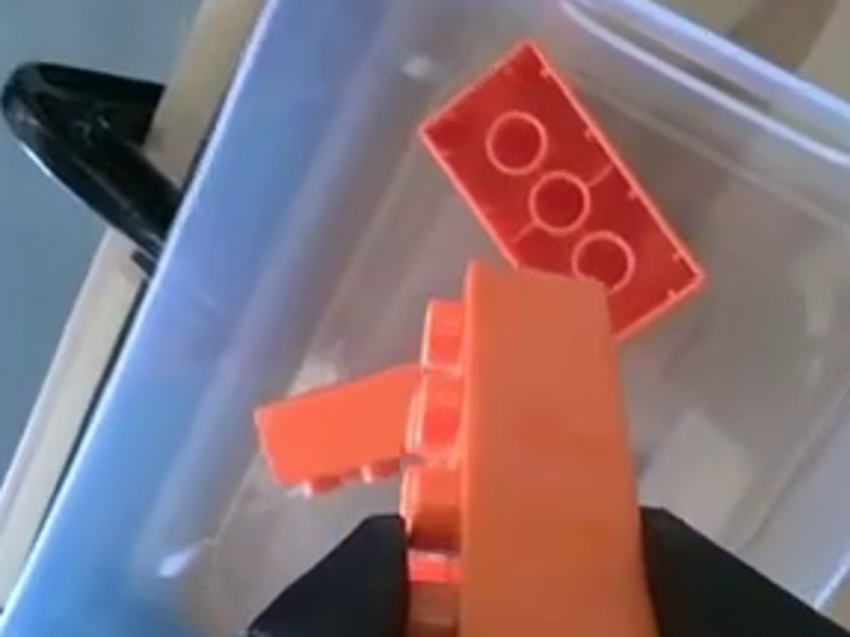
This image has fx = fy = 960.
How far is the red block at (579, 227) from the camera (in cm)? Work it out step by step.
True size ≈ 6.4 cm
Opposite edges: (474, 86), (650, 321)
Size in pixels = sqrt((650 - 474)^2 + (321 - 86)^2) = 294 px
Depth = focal length * true size / size in pixels = 960 * 6.4 / 294 = 20.9 cm
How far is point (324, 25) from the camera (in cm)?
18.2
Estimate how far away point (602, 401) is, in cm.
11.2
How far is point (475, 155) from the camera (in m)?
0.212
